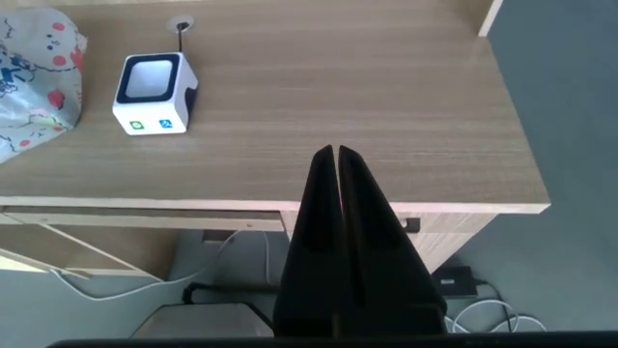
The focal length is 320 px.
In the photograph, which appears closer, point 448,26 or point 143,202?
point 143,202

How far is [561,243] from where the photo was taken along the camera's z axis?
1112mm

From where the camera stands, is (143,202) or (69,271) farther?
(69,271)

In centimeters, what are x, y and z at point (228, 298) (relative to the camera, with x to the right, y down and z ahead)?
(-26.5, 41.6, 102.8)

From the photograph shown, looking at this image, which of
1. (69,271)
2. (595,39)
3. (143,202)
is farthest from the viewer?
(595,39)

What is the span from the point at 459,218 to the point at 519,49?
5.115ft

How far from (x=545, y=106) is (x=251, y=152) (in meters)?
1.515

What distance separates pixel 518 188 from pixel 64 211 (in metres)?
0.682

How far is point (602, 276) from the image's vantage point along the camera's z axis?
105.1 centimetres

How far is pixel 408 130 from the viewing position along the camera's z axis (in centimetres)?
46.6

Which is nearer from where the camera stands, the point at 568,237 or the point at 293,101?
the point at 293,101

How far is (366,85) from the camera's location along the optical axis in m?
0.519

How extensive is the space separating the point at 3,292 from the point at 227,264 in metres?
0.788

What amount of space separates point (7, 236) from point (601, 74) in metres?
2.387

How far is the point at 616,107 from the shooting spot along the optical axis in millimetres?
1391

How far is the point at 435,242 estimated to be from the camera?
1.896ft

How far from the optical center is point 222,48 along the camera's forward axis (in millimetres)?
591

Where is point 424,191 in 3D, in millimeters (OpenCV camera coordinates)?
(152, 26, 413)

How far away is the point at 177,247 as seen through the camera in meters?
1.120

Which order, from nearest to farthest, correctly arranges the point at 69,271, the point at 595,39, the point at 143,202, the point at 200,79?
the point at 143,202
the point at 200,79
the point at 69,271
the point at 595,39

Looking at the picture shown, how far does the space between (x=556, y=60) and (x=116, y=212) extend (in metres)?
1.979

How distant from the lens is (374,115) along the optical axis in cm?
48.4

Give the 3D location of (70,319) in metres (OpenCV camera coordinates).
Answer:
(-0.785, 0.487, 1.019)
